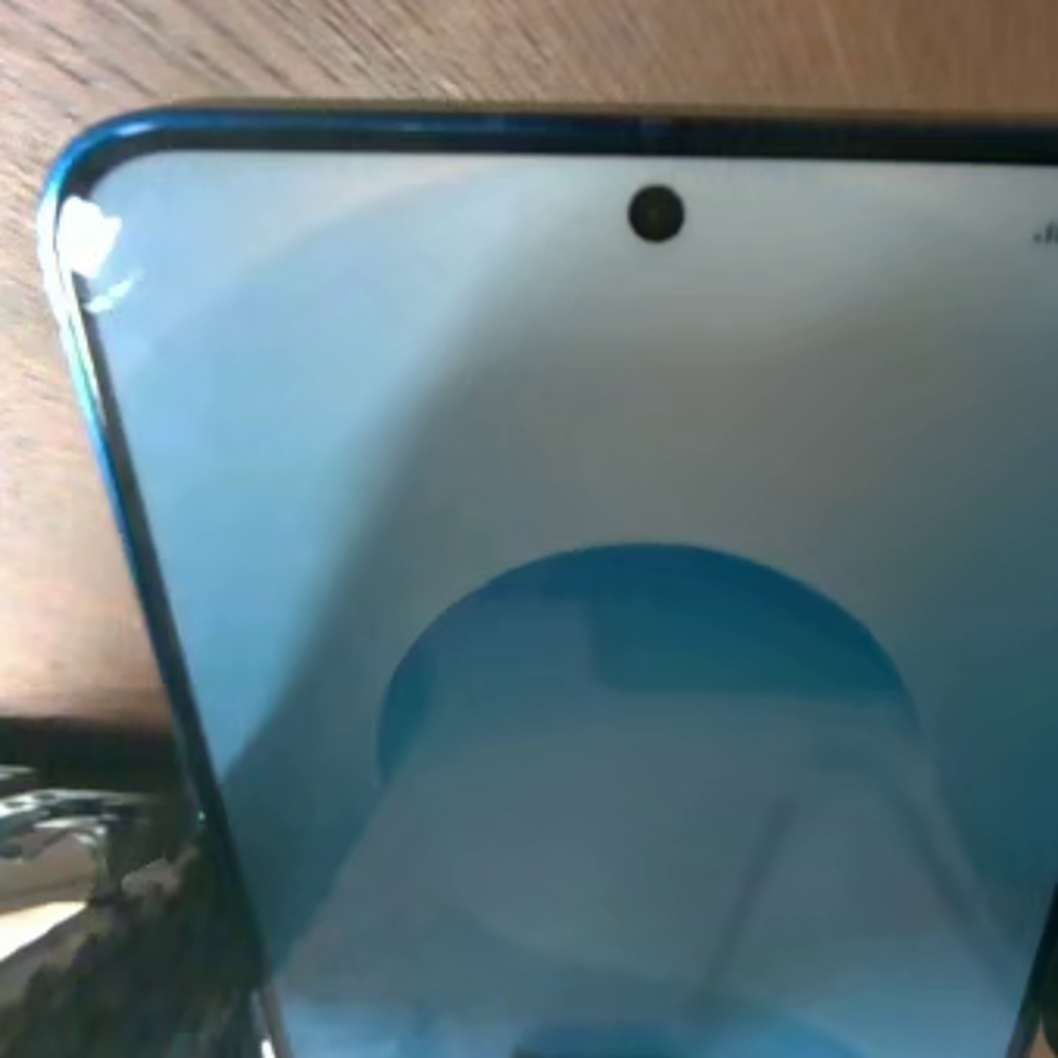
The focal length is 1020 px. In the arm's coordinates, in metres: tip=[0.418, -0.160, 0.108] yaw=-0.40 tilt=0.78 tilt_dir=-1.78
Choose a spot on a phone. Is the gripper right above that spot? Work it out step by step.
Phone: at (660, 435)
Where the gripper would land: (662, 906)
Offset right in the picture ≈ 0.006 m
Offset up in the picture ≈ 0.040 m
Picture right, in the arm's axes = (cos(yaw), sin(yaw)) = (cos(-0.40), sin(-0.40)) = (0.921, -0.389)
Picture up, in the arm's axes = (-sin(yaw), cos(yaw)) = (0.389, 0.921)
Move = offset right * picture right + offset up * picture up = 0.006 * (0.921, -0.389) + 0.040 * (0.389, 0.921) = (0.021, 0.035) m
Goal = tip + move = (0.418, -0.160) + (0.021, 0.035) = (0.439, -0.125) m
Length of the move = sqrt(0.021^2 + 0.035^2) = 0.041 m
Lined up (within 0.02 m)? 0.041 >= 0.02, so no
